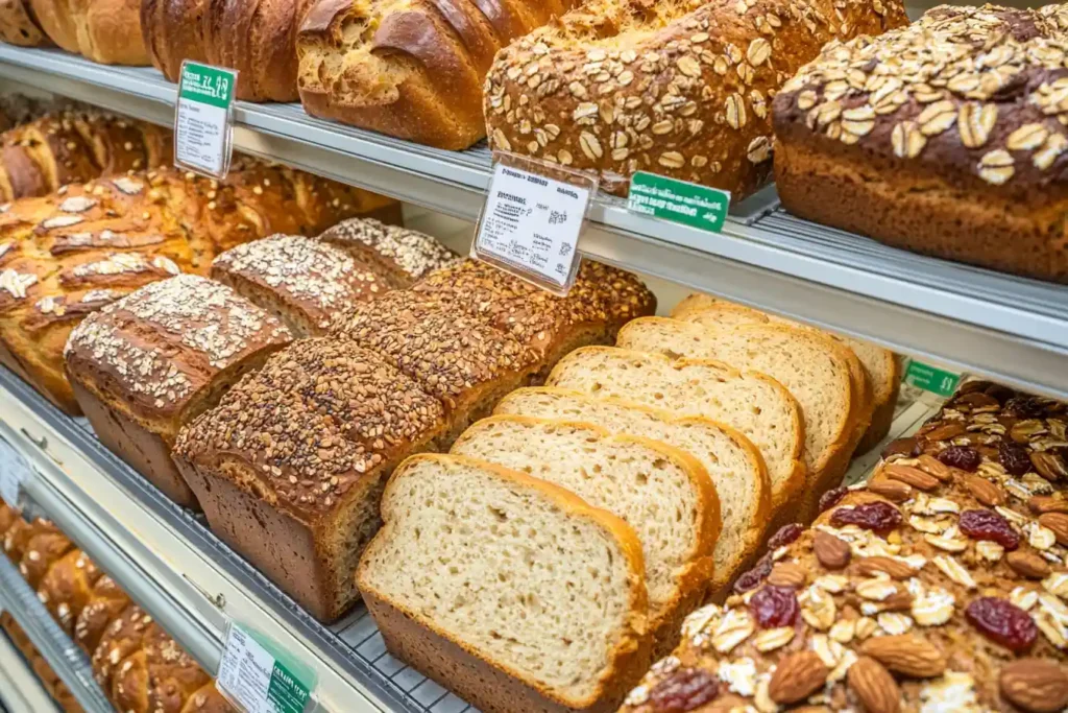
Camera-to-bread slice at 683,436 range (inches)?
20.2 in

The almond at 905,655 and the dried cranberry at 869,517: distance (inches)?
2.2 in

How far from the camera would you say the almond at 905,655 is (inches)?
14.5 in

